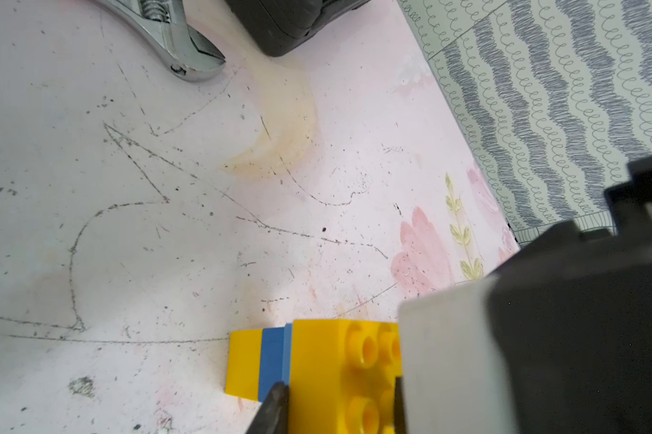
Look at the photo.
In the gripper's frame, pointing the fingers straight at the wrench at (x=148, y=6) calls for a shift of 11.9cm left and 10.7cm up.
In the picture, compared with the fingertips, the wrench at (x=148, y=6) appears higher.
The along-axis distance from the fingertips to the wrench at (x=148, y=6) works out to 17.1cm.
